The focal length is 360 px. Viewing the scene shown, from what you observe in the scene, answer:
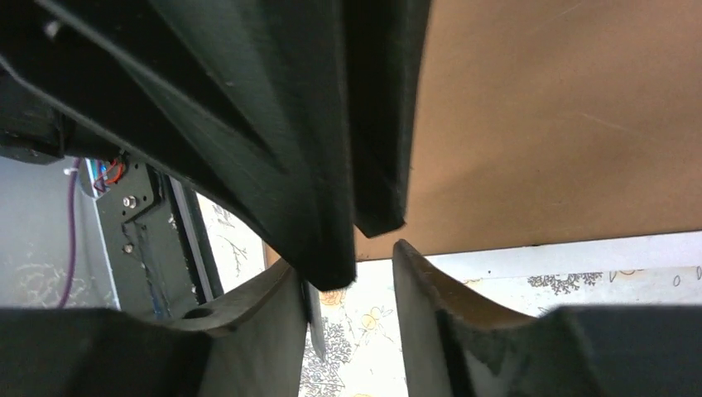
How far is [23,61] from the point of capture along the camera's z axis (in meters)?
0.062

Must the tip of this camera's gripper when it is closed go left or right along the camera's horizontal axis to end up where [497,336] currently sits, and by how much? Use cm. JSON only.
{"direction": "right", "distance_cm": 1.8}

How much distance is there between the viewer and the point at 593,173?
0.207 m

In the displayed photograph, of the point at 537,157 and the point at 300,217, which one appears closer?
the point at 300,217

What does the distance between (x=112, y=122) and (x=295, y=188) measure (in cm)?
3.8

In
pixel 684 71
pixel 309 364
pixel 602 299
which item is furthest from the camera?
pixel 309 364

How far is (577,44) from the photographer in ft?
0.694

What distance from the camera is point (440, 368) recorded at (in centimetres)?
7.2

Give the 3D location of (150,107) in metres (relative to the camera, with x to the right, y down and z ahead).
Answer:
(-0.041, -0.019, 0.071)

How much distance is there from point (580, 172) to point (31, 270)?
684 mm

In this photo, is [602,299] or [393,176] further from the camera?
[602,299]

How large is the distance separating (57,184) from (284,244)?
571mm

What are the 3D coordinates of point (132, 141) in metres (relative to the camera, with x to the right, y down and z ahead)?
(-0.043, -0.012, 0.069)

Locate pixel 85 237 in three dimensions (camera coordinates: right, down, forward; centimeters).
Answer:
(-34.4, 4.5, 45.3)

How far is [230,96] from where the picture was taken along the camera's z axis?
5.6 cm

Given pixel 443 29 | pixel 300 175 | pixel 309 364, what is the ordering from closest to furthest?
pixel 300 175
pixel 443 29
pixel 309 364

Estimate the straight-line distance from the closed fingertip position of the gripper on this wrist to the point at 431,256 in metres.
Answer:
0.110

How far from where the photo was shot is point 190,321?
6.7 centimetres

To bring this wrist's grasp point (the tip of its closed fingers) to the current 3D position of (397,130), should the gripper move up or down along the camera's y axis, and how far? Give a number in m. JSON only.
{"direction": "up", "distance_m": 0.033}

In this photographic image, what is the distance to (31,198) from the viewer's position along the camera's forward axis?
0.518m

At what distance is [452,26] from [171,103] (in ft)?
0.748

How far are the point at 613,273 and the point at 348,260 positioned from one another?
218 mm

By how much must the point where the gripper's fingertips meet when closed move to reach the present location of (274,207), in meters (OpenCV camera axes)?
(-0.015, -0.017, -0.077)

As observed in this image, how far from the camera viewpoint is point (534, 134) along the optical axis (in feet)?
0.723

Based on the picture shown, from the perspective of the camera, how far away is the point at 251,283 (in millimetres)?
96

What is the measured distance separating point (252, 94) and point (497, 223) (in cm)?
20.8

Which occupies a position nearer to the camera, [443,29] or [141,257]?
[443,29]
